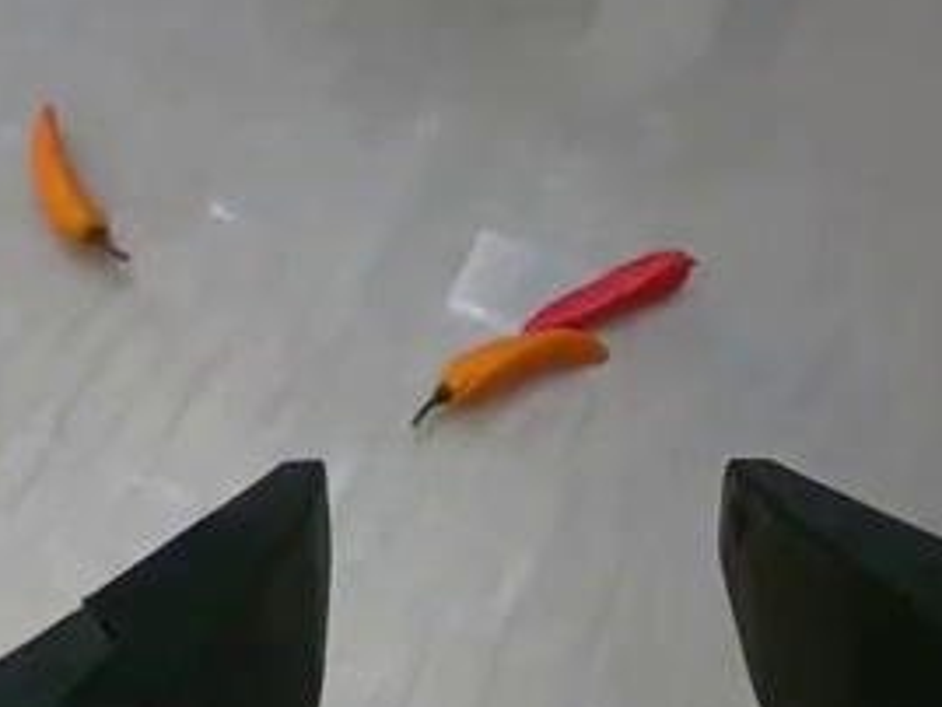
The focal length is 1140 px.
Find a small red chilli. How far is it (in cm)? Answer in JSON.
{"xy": [642, 281], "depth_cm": 34.5}
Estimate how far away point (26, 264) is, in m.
0.345
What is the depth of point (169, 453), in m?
0.319
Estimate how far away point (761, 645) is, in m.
0.098
